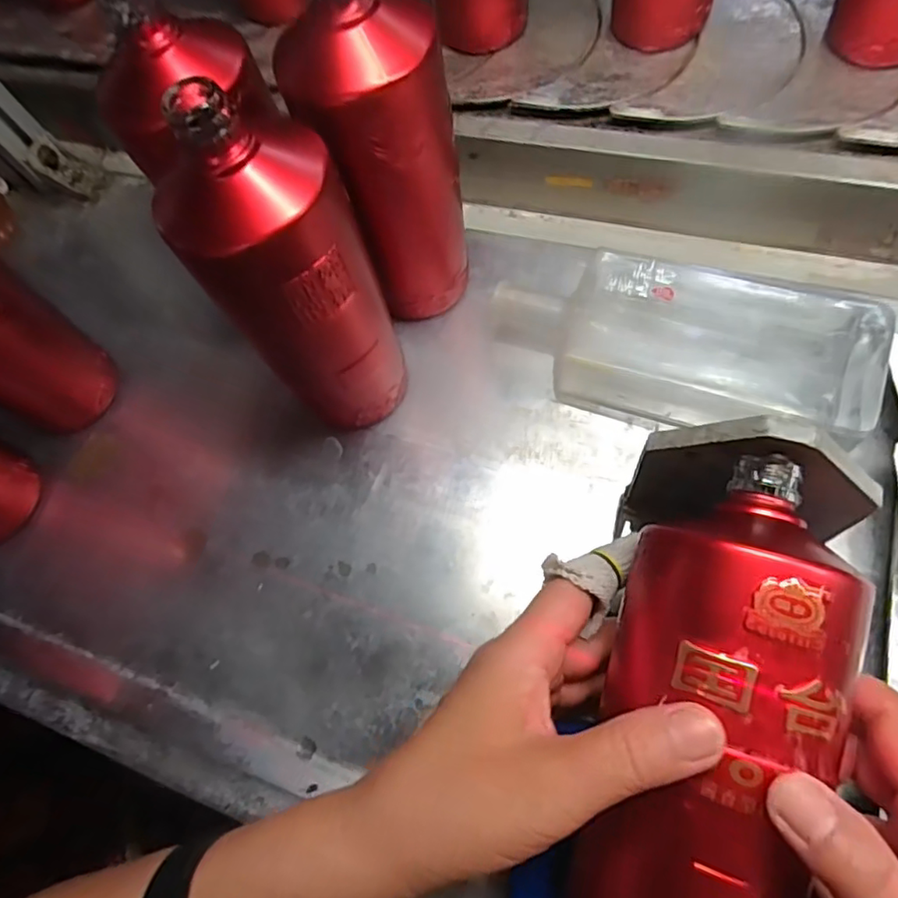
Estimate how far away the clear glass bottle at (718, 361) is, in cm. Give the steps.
Edge pixels: (494, 314), (886, 381)
Actual span ≈ 25.0 cm
Span in the image = √((886 − 494)² + (381 − 314)²) = 398 px
Focal length ≈ 580 px
Distance = focal length × actual span / span in the image = 580 × 25.0 / 398 = 36.4 cm
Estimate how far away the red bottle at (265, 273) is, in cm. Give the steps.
Edge pixels: (163, 96), (406, 385)
Actual span ≈ 20.7 cm
Span in the image = √((406 − 163)² + (385 − 96)²) = 378 px
Distance = focal length × actual span / span in the image = 580 × 20.7 / 378 = 31.8 cm
